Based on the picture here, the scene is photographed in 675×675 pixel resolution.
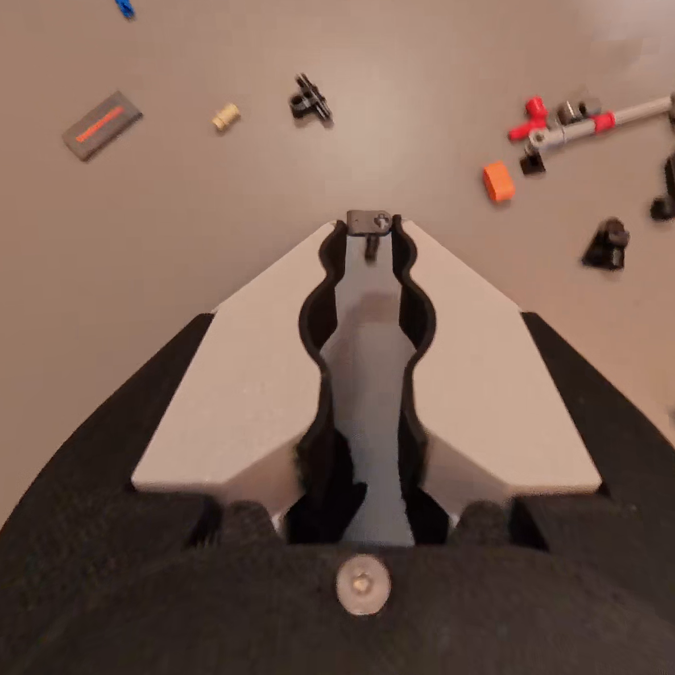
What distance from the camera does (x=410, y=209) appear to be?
181 millimetres

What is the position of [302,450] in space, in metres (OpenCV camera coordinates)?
(-0.005, 0.016, 0.073)

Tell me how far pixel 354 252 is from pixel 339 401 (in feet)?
0.190

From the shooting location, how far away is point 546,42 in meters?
0.181

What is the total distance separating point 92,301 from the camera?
0.191 meters

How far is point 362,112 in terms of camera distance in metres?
0.187

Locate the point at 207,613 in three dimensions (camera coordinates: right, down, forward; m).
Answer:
(-0.013, 0.027, 0.053)

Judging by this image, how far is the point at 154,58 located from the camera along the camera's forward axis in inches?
7.88

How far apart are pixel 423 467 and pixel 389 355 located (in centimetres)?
10.1

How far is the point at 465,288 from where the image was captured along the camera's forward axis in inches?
3.90

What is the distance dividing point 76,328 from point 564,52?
237 millimetres

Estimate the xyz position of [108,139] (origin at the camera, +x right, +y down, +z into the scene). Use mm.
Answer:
(-99, -88, 196)

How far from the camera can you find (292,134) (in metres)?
0.189

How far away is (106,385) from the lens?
0.186 m

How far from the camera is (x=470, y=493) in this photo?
7.1 centimetres

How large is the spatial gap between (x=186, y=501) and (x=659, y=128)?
21.8 centimetres

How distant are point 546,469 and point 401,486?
109 mm
